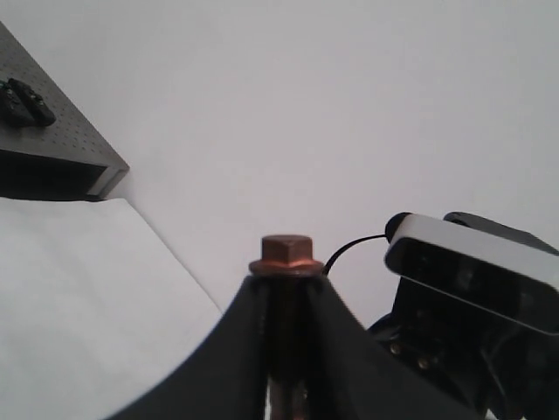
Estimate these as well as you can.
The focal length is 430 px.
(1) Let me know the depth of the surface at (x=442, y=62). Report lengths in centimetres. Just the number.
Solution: 70.3
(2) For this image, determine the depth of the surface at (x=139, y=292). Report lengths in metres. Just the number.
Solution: 0.653
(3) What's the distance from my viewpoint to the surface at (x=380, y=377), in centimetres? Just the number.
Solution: 7.0
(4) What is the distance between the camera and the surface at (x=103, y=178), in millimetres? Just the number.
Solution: 815
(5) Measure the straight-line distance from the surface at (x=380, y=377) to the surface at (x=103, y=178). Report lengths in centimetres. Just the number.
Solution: 82.5
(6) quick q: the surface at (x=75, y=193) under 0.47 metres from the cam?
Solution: No.
